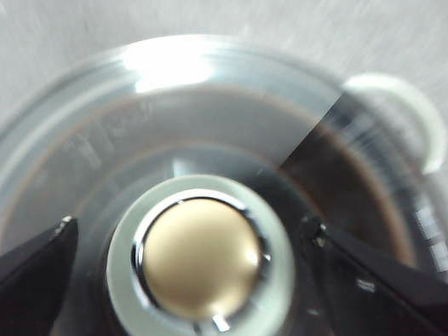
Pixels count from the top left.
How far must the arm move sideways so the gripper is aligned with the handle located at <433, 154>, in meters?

To be in line with the handle located at <433, 154>, the fingertips should slide 0.137 m to the right.

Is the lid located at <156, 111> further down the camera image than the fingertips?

No.

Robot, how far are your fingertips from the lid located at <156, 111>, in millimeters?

The gap from the gripper tips to the lid located at <156, 111> is around 114 mm.

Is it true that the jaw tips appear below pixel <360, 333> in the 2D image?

No.

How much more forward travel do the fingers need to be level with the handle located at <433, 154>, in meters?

The gripper's remaining advance to be level with the handle located at <433, 154> is 0.091 m.

